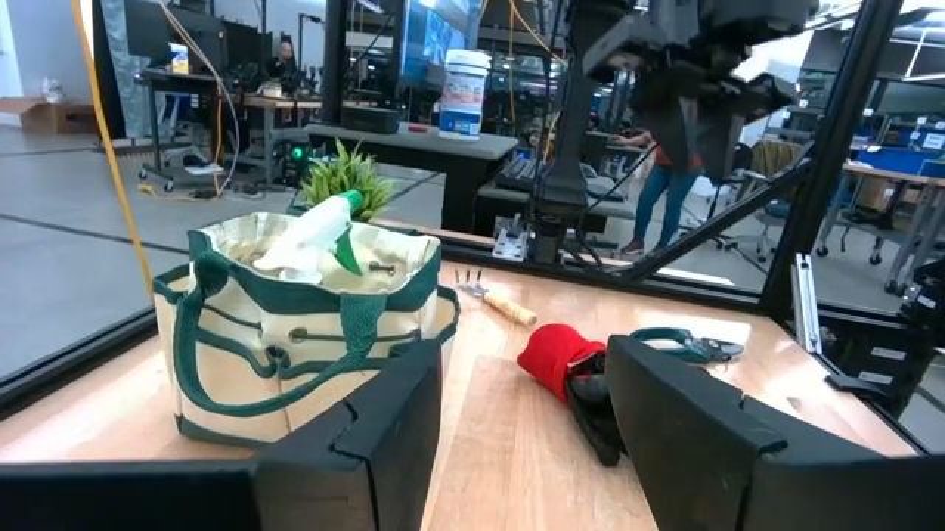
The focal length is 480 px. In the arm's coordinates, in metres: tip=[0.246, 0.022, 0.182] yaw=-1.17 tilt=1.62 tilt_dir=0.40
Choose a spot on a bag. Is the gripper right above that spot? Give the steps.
Bag: pixel (281, 362)
Going straight down, the gripper lands: below the picture
Error right in the picture ≈ -0.107 m
Error up in the picture ≈ 0.138 m
Picture right, in the arm's axes = (cos(yaw), sin(yaw)) = (cos(-1.17), sin(-1.17)) = (0.390, -0.921)
Picture up, in the arm's axes = (-sin(yaw), cos(yaw)) = (0.921, 0.390)
Move = error right × picture right + error up × picture up = -0.107 × (0.390, -0.921) + 0.138 × (0.921, 0.390) = (0.085, 0.152) m
Target = tip + move = (0.246, 0.022) + (0.085, 0.152) = (0.331, 0.174) m
Distance to move = √(0.085² + 0.152²) = 0.174 m
Lined up (within 0.02 m)? 0.174 ≥ 0.02, so no
